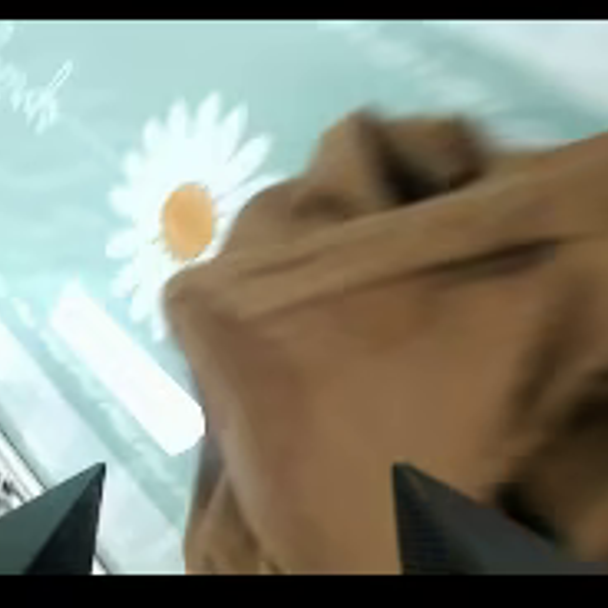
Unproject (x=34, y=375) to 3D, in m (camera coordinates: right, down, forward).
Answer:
(-0.146, 0.038, 0.399)

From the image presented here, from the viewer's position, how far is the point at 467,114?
28.8 cm

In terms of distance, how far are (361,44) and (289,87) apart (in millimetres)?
34

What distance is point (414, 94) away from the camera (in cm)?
29.9

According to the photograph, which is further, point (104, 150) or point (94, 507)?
point (104, 150)

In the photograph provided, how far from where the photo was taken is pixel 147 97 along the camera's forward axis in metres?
0.358

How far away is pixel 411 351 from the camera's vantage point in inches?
10.70

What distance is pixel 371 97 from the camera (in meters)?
0.307

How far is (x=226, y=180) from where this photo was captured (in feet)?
1.109

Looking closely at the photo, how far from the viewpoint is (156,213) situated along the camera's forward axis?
357 mm

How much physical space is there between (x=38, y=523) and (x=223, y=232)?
0.200 metres

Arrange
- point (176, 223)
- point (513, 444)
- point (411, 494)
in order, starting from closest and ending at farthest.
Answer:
point (411, 494)
point (513, 444)
point (176, 223)

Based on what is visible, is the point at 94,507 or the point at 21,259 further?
the point at 21,259

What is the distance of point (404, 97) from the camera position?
301mm

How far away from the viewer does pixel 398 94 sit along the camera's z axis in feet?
0.991

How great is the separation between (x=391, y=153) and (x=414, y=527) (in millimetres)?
162

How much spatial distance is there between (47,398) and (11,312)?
5.4 centimetres

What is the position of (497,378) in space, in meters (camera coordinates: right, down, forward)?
(0.063, 0.025, 0.255)

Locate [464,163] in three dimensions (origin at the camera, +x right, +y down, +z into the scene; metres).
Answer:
(0.058, -0.051, 0.282)

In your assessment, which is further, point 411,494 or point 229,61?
point 229,61

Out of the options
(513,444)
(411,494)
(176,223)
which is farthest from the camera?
(176,223)

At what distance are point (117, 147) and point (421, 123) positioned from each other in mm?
154

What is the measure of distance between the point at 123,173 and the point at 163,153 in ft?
0.084
